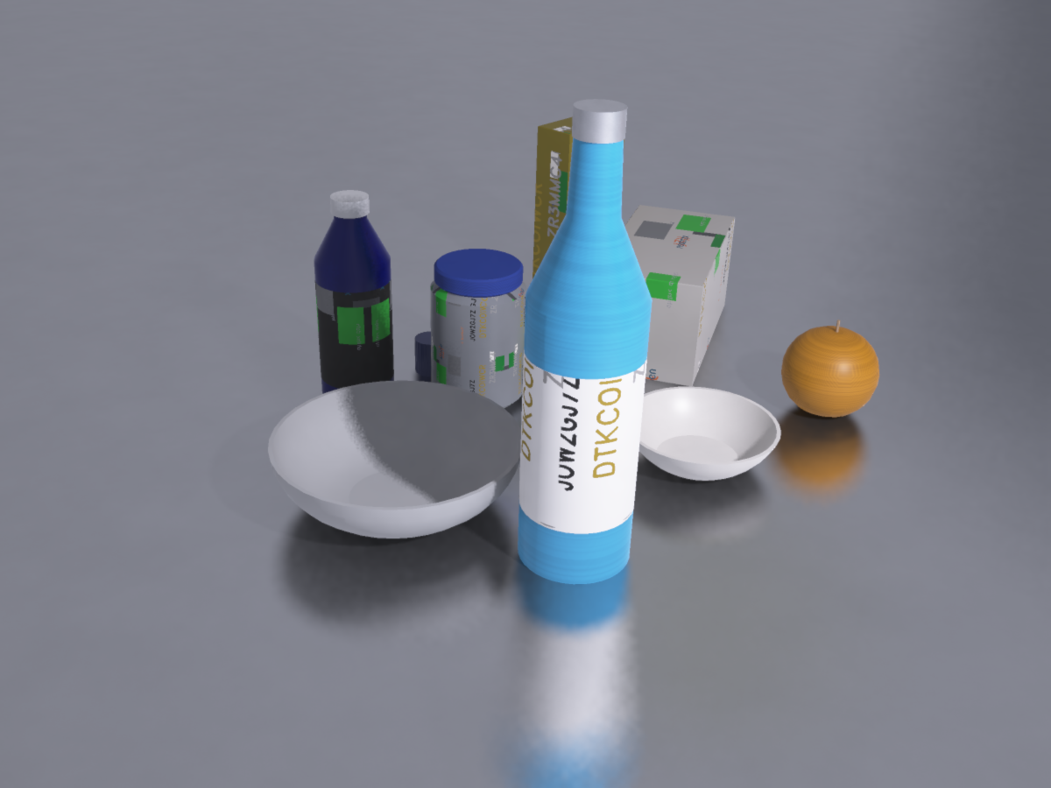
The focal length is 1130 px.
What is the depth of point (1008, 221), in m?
1.40
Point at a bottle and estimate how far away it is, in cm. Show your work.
Location: (353, 298)
Opposite edges: (315, 293), (390, 288)
Size in the image = √((390 - 315)² + (293 - 288)²) = 75 px
Physical size ≈ 5.9 cm
Depth = focal length · physical size / size in the image = 1130 · 5.9 / 75 = 88.9 cm
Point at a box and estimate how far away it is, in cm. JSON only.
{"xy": [681, 284], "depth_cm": 94.2}
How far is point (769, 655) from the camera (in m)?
0.68
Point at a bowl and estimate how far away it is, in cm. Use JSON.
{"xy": [705, 432], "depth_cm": 90.1}
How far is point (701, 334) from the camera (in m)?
0.99
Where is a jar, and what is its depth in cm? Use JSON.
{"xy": [478, 323], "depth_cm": 88.5}
